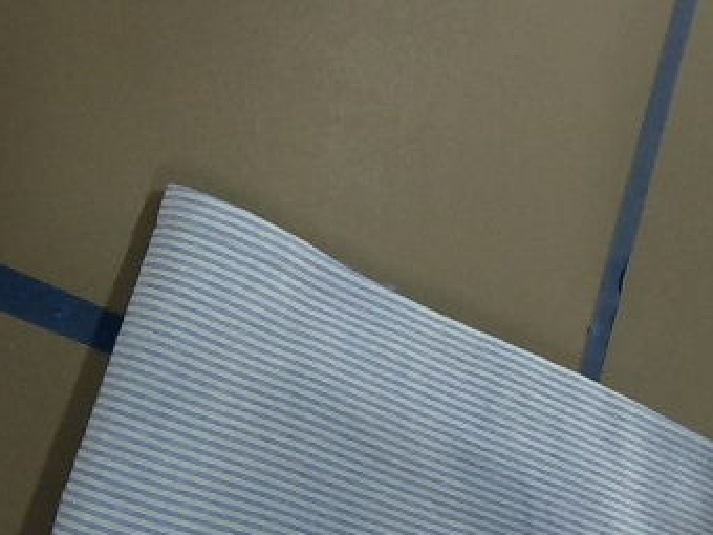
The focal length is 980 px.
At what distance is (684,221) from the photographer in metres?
0.338

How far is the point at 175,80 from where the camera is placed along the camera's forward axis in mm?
248

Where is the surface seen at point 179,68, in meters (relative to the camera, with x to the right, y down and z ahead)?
(-0.045, -0.051, 0.248)

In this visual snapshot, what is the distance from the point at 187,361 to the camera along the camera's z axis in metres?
0.241

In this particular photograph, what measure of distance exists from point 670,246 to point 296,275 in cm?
14.3

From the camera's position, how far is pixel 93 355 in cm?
23.2

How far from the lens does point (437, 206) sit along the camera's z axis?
284 mm

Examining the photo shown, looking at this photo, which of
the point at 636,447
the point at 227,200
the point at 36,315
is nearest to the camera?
the point at 36,315

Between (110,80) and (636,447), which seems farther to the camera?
(636,447)

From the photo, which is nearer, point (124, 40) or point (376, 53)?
point (124, 40)

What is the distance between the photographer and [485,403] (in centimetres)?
28.8

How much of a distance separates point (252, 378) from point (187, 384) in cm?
1.8

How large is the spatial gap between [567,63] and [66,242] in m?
0.169

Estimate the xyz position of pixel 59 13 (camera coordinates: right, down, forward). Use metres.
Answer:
(-0.072, -0.061, 0.235)

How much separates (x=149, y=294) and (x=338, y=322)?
0.054 m

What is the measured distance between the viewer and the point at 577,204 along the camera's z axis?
311 mm

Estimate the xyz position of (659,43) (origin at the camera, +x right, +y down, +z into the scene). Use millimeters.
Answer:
(104, -77, 337)

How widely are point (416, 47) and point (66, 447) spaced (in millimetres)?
147

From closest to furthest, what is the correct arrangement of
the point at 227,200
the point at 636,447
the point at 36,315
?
the point at 36,315 → the point at 227,200 → the point at 636,447

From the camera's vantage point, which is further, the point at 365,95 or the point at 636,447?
the point at 636,447

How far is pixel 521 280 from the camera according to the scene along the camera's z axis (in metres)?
0.299

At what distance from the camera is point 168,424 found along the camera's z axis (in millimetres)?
237
